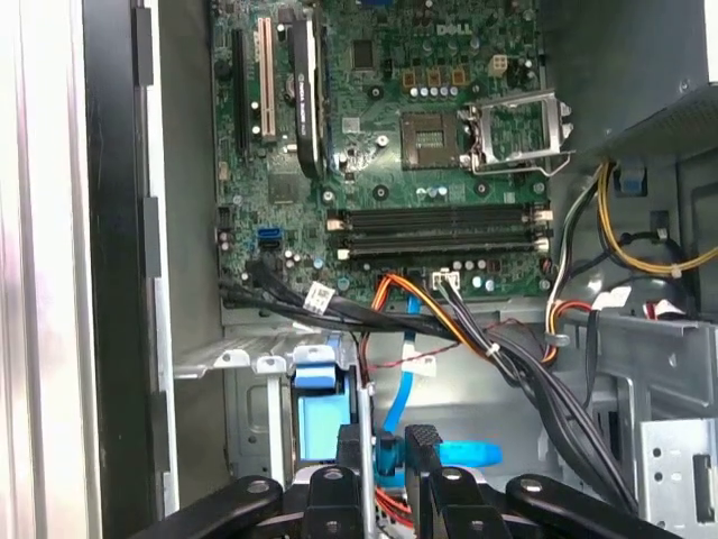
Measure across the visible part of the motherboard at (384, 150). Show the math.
Actual size ≈ 24.5 cm
Endpoints: (217, 150), (560, 150)
Size in pixels = 560 - 217 = 343 px
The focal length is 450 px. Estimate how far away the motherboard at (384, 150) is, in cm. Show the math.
Depth = focal length × actual size / size in pixels = 450 × 24.5 / 343 = 32.1 cm
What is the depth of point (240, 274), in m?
0.32
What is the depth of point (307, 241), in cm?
32.6
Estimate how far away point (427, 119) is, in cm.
32.9
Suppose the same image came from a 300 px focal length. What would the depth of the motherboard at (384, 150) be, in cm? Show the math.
Depth = focal length × actual size / size in pixels = 300 × 24.5 / 343 = 21.4 cm
